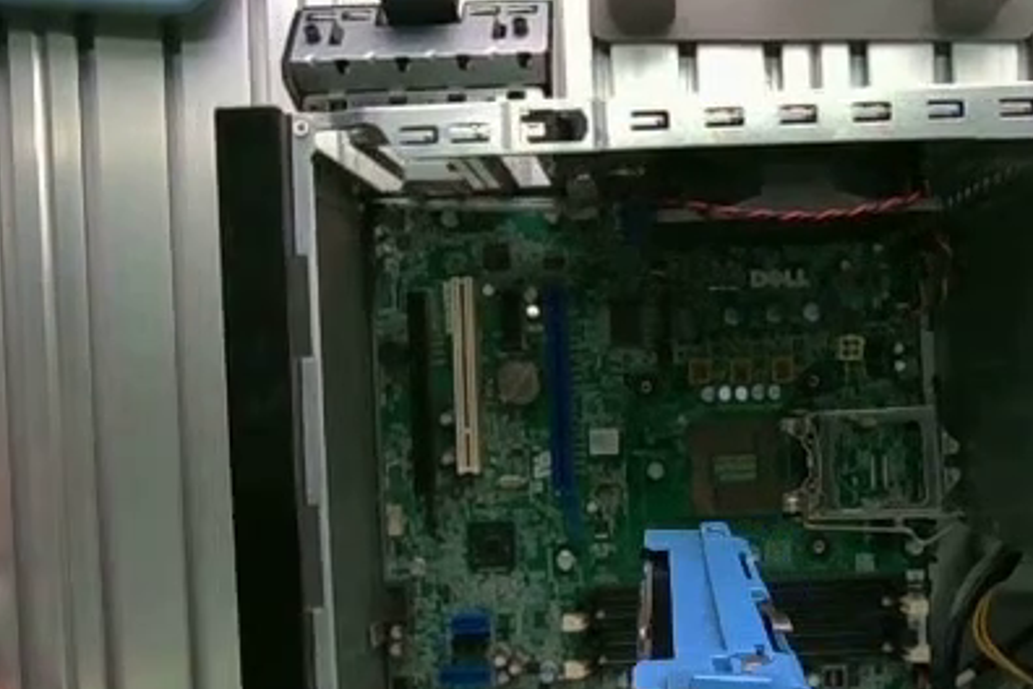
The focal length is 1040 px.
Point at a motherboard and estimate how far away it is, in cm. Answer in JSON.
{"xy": [609, 377], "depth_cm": 46.3}
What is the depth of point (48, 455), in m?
0.477
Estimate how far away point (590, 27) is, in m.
0.476
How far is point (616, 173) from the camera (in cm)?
33.8
